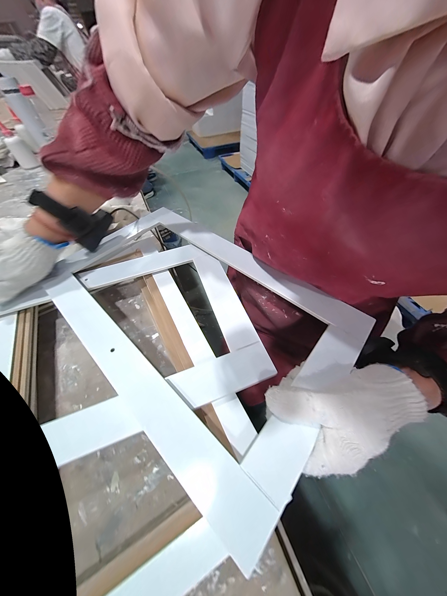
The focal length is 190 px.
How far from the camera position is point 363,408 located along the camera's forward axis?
0.155 meters

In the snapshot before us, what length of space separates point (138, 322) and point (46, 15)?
7.813ft

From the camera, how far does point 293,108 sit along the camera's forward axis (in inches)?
5.01

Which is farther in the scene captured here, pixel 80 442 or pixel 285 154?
pixel 80 442

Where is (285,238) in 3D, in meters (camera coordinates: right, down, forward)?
(0.061, -0.059, 0.187)

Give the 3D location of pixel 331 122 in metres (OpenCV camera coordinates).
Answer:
(0.063, -0.102, 0.109)

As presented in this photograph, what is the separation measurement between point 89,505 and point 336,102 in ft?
1.296

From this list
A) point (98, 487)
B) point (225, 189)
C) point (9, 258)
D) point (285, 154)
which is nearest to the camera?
point (285, 154)

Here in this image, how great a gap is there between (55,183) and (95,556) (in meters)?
0.394

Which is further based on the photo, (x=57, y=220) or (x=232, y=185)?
(x=232, y=185)

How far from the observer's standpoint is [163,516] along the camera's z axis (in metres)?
0.192

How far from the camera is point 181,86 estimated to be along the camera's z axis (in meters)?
0.163

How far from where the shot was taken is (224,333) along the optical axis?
0.807ft

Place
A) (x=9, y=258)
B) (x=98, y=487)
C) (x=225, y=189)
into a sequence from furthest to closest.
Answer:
(x=225, y=189) → (x=9, y=258) → (x=98, y=487)

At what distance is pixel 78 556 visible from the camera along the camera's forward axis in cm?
18.1

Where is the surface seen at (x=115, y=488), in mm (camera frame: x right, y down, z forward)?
(-118, 207, 205)

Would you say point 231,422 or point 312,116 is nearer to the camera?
point 312,116

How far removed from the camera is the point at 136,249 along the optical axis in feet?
1.197

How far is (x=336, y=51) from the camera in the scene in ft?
0.296

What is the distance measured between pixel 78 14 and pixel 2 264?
2.646 m

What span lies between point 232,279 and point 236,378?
11.94 inches

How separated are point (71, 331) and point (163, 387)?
0.729 ft

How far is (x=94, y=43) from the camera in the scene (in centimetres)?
17.7
